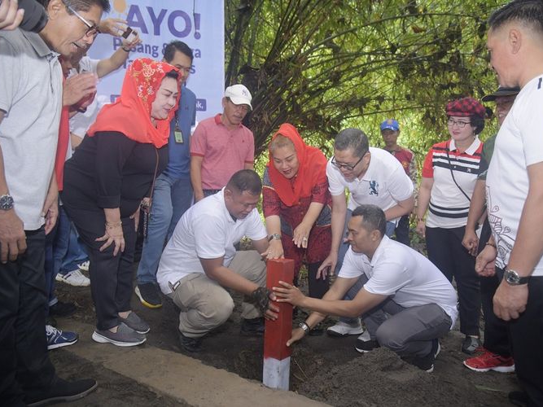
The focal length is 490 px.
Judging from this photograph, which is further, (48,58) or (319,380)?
(319,380)

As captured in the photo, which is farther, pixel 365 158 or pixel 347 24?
pixel 347 24

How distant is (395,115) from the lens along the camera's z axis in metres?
6.29

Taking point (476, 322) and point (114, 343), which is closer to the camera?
point (114, 343)

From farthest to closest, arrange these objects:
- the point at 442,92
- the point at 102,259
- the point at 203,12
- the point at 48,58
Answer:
1. the point at 442,92
2. the point at 203,12
3. the point at 102,259
4. the point at 48,58

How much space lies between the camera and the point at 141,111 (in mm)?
2982

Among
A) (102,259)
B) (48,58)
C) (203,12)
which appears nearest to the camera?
(48,58)

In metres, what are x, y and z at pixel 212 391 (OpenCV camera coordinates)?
(-0.30, 0.96, 2.50)

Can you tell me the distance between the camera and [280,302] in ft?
9.58

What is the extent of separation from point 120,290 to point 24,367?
3.54 ft

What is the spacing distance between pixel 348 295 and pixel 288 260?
109cm

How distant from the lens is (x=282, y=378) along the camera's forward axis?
9.83 feet

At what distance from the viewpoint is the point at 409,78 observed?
552cm

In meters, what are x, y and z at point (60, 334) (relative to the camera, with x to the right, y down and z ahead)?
(-1.28, 0.80, 3.00)

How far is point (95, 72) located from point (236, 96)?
3.65 ft

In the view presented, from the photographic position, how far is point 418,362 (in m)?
3.28

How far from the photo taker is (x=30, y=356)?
223 centimetres

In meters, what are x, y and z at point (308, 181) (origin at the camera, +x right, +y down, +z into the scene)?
(0.30, -0.17, 3.84)

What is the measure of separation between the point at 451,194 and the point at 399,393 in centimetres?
168

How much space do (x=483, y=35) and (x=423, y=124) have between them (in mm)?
1370

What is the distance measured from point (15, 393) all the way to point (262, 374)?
176 centimetres

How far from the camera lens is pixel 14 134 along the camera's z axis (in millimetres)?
2008

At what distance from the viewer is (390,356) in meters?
3.00
